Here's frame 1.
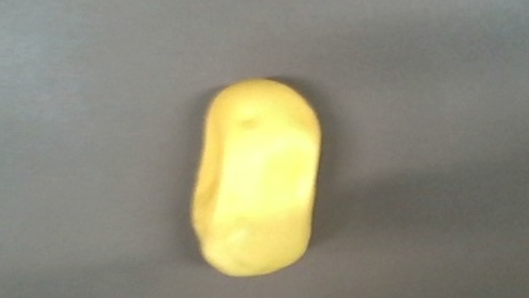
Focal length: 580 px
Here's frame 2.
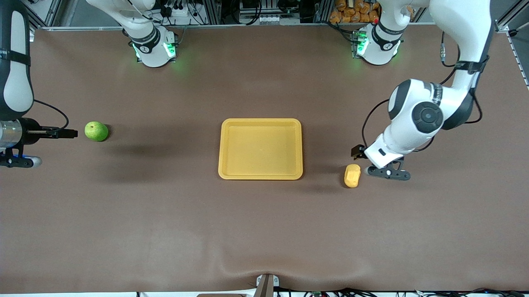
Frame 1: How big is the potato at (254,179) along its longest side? Approximately 3.8 inches
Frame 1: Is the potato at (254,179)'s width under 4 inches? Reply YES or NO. YES
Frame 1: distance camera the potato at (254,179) Approximately 10.4 inches
